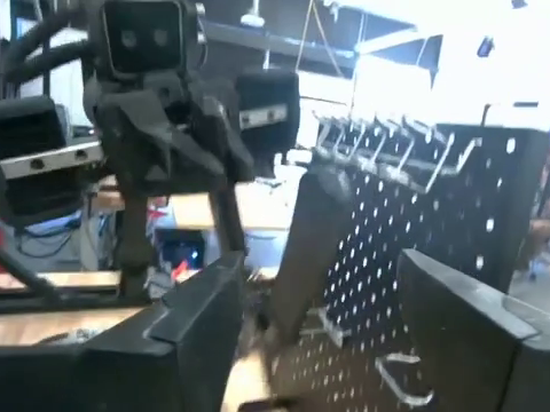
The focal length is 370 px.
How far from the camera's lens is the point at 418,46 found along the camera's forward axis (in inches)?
174.37

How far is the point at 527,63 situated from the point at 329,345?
179.59 inches

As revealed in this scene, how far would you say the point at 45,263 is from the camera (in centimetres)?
201.0

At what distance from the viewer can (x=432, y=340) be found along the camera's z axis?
8.2cm

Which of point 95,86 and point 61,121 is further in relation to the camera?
point 95,86

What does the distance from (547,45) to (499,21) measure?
1.888 feet

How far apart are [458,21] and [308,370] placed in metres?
4.840

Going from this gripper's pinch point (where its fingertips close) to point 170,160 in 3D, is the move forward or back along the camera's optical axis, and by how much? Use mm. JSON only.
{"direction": "forward", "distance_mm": 82}

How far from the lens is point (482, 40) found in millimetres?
4018

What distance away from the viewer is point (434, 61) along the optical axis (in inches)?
172.22

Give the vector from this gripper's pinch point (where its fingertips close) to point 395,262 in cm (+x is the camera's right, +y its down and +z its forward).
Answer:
(8.8, 3.2, 21.0)

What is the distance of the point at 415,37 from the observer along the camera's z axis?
4438mm

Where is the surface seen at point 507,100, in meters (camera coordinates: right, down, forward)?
(2.532, -1.156, 3.881)

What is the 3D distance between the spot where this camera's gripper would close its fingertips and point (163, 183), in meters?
0.122

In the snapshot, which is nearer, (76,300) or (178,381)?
(178,381)

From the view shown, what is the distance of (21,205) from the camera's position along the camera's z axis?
192mm

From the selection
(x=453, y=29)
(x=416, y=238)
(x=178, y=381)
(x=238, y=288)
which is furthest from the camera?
(x=453, y=29)

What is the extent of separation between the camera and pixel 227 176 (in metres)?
0.173

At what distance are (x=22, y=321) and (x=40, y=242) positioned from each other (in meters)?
1.558

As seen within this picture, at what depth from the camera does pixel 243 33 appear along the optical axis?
4247 millimetres

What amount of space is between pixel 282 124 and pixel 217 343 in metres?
0.200

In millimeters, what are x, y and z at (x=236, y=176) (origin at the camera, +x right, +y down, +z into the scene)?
(-17, -13, 172)

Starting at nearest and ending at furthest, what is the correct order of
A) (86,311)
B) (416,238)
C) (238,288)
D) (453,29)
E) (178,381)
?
(178,381), (238,288), (416,238), (86,311), (453,29)

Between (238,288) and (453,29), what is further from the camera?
(453,29)

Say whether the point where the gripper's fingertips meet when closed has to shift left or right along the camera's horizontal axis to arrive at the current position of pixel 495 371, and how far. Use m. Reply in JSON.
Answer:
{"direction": "right", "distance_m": 0.020}

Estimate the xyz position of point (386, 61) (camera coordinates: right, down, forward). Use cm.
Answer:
(140.2, -181.5, 456.4)

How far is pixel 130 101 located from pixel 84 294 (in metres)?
0.698
